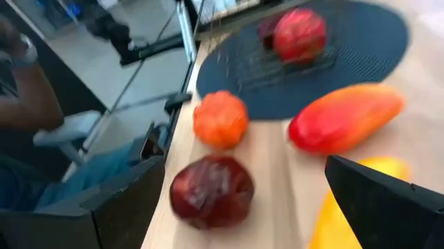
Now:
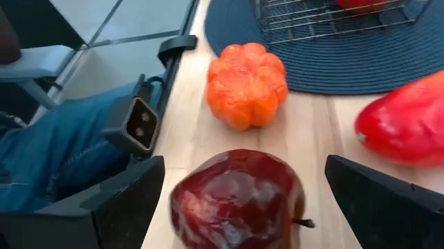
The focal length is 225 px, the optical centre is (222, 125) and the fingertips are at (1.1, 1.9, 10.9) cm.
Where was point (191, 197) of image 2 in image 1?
[179, 181]
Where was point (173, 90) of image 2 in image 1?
[175, 132]
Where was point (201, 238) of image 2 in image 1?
[184, 202]
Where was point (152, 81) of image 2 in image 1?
[160, 127]
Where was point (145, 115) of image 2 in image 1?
[155, 148]
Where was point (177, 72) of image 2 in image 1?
[177, 119]
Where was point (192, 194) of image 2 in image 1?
[180, 180]
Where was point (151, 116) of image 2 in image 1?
[159, 150]
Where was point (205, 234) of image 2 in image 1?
[187, 200]
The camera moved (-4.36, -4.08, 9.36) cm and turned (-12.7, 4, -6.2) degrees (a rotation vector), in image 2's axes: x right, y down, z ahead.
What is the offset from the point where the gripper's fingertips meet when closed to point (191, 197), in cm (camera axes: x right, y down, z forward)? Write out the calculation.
Same point in image 1: (179, 181)
Lens distortion: small
Without the rotation = (179, 181) rotated by (12.7, -4, 6.2) degrees = (161, 125)
Disparity in y = 125 − 197 = -72 px
Pixels from centre = 125 − 125 = 0 px
Depth = (focal length × move down − pixels from centre × move ahead) ÷ disparity = (225 × (-4.08) − 0 × 9.36) ÷ (-72) = (-918 − 0) ÷ (-72) = -918 ÷ (-72) = 12.8 cm
Right of the camera = (x − centre x) × depth ÷ focal length = (191 − 222) × 12.8 ÷ 225 = -1.8 cm
Down from the camera = (y − centre y) × depth ÷ focal length = (197 − 125) × 12.8 ÷ 225 = 4.1 cm
From the fingertips = (right, down, depth) − fingertips = (-1.8, 4.1, 12.8) − (1.1, 1.9, 10.9) = (-2.9, 2.2, 1.9) cm
Between the fingers? no
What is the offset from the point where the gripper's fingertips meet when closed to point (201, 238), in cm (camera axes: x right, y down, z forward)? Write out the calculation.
Same point in image 1: (184, 202)
Lens distortion: small
Without the rotation = (184, 202) rotated by (12.7, -4, 6.2) degrees = (165, 145)
Disparity in y = 145 − 238 = -93 px
Pixels from centre = 145 − 125 = 20 px
Depth = (focal length × move down − pixels from centre × move ahead) ÷ disparity = (225 × (-4.08) − 20 × 9.36) ÷ (-93) = (-918 − 187.2) ÷ (-93) = -1105.2 ÷ (-93) = 11.9 cm
Right of the camera = (x − centre x) × depth ÷ focal length = (201 − 222) × 11.9 ÷ 225 = -1.1 cm
Down from the camera = (y − centre y) × depth ÷ focal length = (238 − 125) × 11.9 ÷ 225 = 6.0 cm
From the fingertips = (right, down, depth) − fingertips = (-1.1, 6.0, 11.9) − (1.1, 1.9, 10.9) = (-2.2, 4.1, 1.0) cm
Between the fingers? no
